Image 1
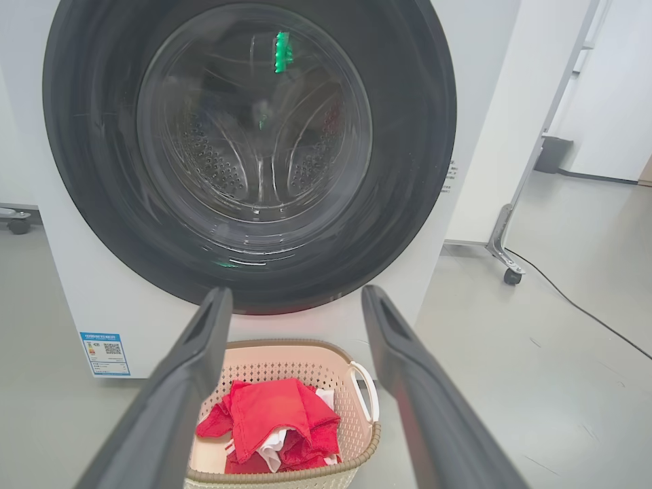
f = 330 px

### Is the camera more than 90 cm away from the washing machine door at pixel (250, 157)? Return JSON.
{"answer": false}

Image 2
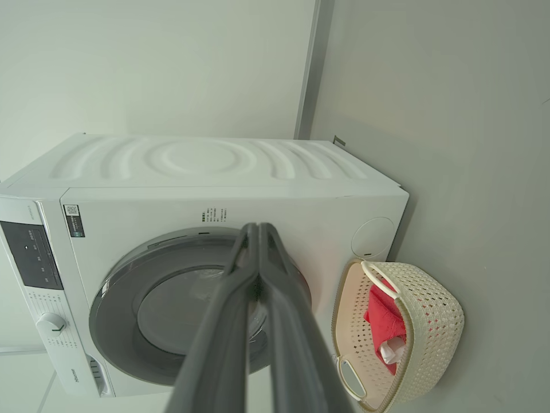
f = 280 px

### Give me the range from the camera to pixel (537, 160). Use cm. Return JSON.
{"answer_cm": 40.6}

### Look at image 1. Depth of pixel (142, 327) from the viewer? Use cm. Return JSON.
{"answer_cm": 48.9}

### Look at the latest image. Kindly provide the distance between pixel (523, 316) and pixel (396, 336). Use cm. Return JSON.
{"answer_cm": 19.2}

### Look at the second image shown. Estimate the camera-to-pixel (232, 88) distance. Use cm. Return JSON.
{"answer_cm": 101.9}

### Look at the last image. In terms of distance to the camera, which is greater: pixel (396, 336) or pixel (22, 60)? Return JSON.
{"answer": "pixel (22, 60)"}

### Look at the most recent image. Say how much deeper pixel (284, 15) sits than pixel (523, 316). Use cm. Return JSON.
{"answer_cm": 56.8}

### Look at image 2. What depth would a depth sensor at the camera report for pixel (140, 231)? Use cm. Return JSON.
{"answer_cm": 46.8}

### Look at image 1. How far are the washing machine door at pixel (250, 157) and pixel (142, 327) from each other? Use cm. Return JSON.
{"answer_cm": 31.6}

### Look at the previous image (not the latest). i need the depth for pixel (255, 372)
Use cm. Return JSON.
{"answer_cm": 55.0}

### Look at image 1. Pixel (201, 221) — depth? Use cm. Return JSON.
{"answer_cm": 43.1}

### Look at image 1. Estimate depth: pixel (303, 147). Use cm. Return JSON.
{"answer_cm": 42.5}

